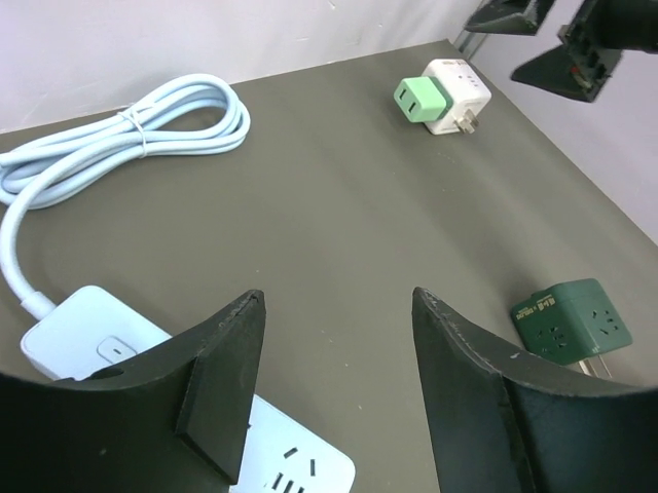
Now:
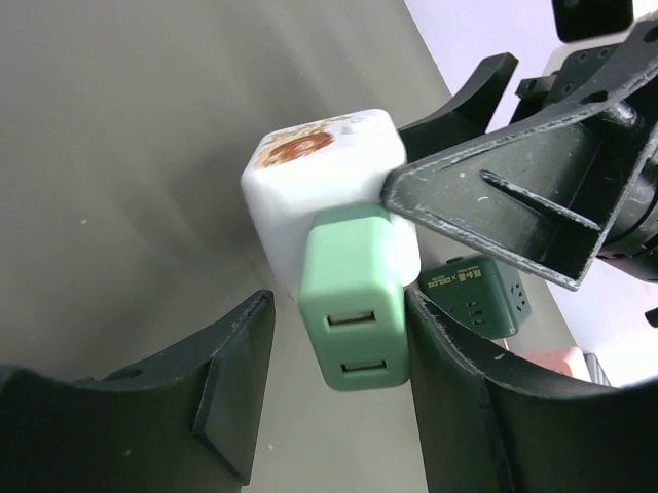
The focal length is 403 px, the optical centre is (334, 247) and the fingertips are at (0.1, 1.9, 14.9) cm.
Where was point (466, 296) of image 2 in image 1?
[547, 322]
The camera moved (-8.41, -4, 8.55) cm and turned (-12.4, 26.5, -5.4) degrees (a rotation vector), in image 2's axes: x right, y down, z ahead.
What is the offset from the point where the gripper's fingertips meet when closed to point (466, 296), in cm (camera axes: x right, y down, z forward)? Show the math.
In image 1: (547, 322)
Lens distortion: small
With the camera's turn undone = (547, 322) rotated by (12.4, -26.5, 5.4) degrees = (339, 238)
Shift in x = 339 - 466 = -127 px
Pixels from centre = 339 - 334 = 5 px
Depth = (focal length * move right - pixels from centre * move ahead) / shift = (403 * (-8.41) - 5 * 8.55) / (-127) = (-3389.23 - 42.75) / (-127) = -3431.98 / (-127) = 27.0 cm
Right of the camera = (x - centre x) * depth / focal length = (466 - 334) * 27.0 / 403 = 8.8 cm
Down from the camera = (y - centre y) * depth / focal length = (296 - 247) * 27.0 / 403 = 3.3 cm
From the fingertips = (right, down, depth) - fingertips = (8.8, 3.3, 27.0) - (0.1, 1.9, 14.9) = (8.7, 1.4, 12.1) cm
Between the fingers? no
